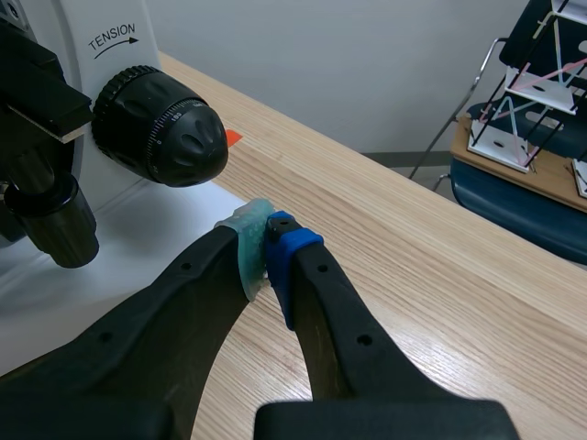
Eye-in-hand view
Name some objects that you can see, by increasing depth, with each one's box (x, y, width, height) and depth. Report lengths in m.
1. white sewing machine: [0, 0, 242, 375]; 0.217 m
2. brown wooden board: [161, 55, 426, 385]; 0.293 m
3. orange paper piece: [226, 130, 17, 18]; 0.385 m
4. blue chair: [410, 0, 177, 265]; 0.807 m
5. brown wooden board: [451, 116, 136, 97]; 0.882 m

